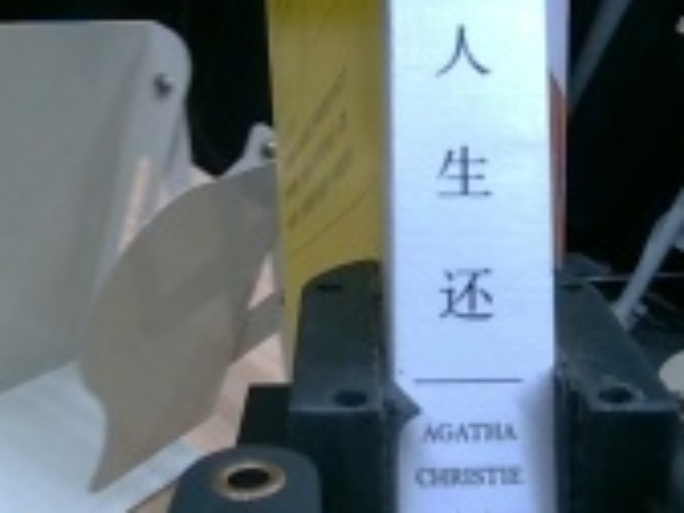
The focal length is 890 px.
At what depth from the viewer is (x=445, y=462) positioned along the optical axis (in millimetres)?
79

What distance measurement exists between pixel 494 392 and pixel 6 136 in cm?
28.2

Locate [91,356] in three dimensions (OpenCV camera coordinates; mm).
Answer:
(-84, 34, 300)

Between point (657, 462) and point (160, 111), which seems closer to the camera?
point (657, 462)

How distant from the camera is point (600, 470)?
0.07 meters

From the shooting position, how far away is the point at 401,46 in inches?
3.14

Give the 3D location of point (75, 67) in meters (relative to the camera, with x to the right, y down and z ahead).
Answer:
(-0.099, -0.070, 0.332)

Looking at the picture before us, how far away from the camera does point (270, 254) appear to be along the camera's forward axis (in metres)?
0.36

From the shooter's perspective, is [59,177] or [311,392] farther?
[59,177]

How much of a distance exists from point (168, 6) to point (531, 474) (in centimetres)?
169.3

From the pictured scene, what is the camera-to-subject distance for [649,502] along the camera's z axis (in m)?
0.07

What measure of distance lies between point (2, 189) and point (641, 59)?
1.80 m

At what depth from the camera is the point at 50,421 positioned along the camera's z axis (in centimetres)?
38.9

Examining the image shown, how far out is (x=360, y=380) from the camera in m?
0.08

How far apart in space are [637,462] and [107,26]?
0.992 feet

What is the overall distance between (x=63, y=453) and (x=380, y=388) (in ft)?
1.07

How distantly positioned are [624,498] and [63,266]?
1.121ft

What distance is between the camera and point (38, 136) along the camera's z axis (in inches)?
13.17

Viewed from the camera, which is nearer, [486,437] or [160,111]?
[486,437]

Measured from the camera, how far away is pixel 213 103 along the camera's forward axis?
180.2 cm

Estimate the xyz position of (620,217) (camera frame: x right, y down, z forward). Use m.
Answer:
(0.650, -0.090, 2.044)
